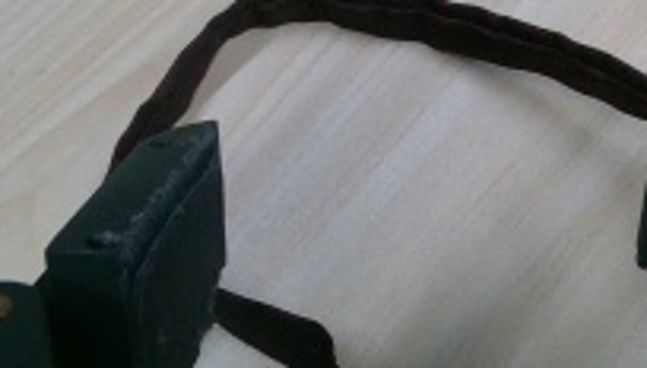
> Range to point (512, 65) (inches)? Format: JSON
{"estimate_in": 6.7}
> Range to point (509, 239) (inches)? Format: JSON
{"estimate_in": 6.1}
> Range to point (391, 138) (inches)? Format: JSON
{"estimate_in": 6.6}
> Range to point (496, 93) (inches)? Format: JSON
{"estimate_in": 6.6}
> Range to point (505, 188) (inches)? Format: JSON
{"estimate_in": 6.3}
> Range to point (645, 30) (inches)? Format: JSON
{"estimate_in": 6.6}
